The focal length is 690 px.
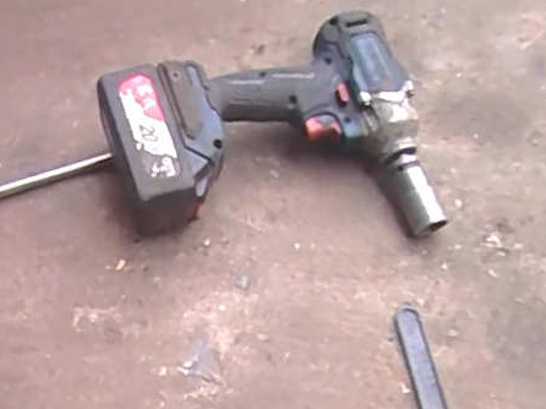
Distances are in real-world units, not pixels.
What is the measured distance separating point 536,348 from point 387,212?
155 millimetres

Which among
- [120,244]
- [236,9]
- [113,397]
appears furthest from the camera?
[236,9]

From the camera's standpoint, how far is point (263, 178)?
0.60 meters

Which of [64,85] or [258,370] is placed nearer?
[258,370]

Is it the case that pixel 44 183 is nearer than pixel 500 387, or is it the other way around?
pixel 500 387

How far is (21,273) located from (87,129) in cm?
14.4

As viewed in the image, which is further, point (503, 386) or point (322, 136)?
point (322, 136)

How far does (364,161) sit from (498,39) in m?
0.21

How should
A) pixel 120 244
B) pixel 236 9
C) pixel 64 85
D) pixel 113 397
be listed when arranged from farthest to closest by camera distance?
1. pixel 236 9
2. pixel 64 85
3. pixel 120 244
4. pixel 113 397

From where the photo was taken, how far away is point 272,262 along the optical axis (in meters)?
0.56

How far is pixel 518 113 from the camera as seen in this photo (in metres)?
0.64

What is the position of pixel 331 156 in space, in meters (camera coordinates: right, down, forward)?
(0.049, -0.040, 0.582)

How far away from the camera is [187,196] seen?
1.639 ft

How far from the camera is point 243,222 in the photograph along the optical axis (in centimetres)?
57.3

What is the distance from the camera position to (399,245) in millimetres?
568

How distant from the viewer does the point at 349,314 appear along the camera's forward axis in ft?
1.76

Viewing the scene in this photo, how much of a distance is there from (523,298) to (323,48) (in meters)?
0.27

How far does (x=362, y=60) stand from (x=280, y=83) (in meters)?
0.07

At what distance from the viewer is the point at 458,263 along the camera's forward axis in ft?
1.83

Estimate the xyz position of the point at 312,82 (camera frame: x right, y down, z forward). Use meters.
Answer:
(0.033, -0.101, 0.577)

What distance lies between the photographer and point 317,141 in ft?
1.90

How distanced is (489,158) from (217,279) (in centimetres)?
25.9

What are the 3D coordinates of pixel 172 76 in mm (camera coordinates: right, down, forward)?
(-76, -97, 525)
